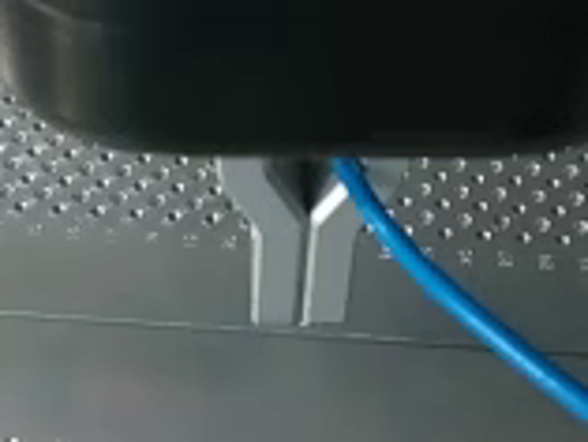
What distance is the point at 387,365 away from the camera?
1.747 feet

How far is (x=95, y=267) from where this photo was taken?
0.56m

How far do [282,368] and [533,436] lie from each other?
0.12 metres

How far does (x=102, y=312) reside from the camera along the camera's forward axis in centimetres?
54.0

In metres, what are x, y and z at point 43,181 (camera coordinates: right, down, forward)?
(-0.133, -0.021, 0.594)

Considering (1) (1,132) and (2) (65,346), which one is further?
(1) (1,132)

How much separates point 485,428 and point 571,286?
98mm

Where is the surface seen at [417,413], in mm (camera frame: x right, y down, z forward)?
(55, 87, 516)

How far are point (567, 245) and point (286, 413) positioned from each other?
179 millimetres

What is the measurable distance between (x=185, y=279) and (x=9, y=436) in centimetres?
11.7

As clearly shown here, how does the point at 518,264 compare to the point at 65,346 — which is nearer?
the point at 65,346

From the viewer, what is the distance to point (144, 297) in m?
0.55

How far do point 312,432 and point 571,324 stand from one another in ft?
0.46

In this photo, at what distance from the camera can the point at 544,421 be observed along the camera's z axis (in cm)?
52.0

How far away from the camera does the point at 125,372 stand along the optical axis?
518mm

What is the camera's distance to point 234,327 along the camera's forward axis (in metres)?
0.54

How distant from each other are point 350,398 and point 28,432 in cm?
14.5

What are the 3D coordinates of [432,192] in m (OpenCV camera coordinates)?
(0.073, -0.015, 0.608)

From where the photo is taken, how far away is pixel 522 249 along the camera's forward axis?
587 mm

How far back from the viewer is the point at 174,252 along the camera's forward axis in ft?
1.86
